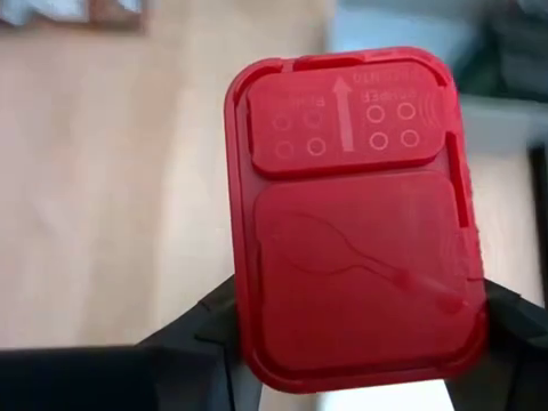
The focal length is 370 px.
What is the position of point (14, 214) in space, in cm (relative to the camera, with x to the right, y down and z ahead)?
(-18.6, 0.6, 28.4)

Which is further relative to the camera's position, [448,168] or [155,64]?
[155,64]

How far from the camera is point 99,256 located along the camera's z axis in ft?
0.912

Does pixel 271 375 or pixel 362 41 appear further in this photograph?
pixel 362 41

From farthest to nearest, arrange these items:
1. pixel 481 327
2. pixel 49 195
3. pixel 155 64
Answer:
pixel 155 64 → pixel 49 195 → pixel 481 327

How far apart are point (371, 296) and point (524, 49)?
0.250 m

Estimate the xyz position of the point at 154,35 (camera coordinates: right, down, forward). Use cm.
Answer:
(-9.9, -14.2, 32.0)

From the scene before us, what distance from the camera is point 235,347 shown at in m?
0.064

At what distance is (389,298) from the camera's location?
0.067 m

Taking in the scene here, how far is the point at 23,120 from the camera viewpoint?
0.301 m

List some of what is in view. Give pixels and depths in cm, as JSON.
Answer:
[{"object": "red tin", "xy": [355, 217], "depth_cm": 6.9}]

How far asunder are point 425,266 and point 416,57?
0.137 ft

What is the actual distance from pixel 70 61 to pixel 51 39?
0.082 feet

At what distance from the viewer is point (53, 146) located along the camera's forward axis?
0.296 metres

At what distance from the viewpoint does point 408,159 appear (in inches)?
2.72

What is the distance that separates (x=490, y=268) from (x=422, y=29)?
0.221 meters

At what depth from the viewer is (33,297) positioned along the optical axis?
271 mm

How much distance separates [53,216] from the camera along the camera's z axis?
0.284 metres
